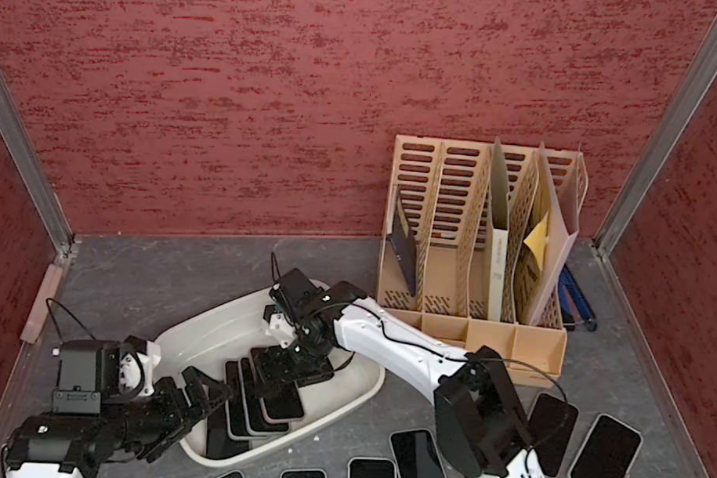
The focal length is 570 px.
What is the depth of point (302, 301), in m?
0.830
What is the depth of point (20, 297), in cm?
110.2
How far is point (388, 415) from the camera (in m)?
0.977
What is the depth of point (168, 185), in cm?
116.5
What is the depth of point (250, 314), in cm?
103.7
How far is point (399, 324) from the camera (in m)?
0.708
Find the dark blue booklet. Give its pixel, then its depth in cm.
(402, 239), 113.5 cm
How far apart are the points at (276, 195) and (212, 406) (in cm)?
60.0
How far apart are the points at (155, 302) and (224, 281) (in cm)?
14.3
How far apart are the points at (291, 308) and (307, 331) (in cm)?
7.2
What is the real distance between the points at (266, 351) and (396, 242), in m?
0.318
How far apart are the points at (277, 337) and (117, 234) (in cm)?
54.8
